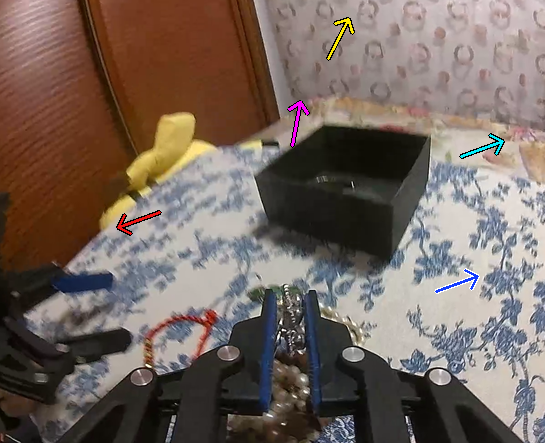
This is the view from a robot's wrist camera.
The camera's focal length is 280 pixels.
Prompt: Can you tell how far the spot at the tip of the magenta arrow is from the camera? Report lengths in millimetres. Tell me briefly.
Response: Approximately 2232 millimeters.

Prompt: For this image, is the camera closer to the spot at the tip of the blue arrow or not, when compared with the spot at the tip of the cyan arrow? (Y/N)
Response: Y

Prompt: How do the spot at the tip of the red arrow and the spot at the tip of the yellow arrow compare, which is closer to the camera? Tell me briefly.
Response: The spot at the tip of the red arrow is closer.

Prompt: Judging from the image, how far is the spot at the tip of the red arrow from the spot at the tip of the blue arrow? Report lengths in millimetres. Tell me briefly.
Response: It's about 427 millimeters.

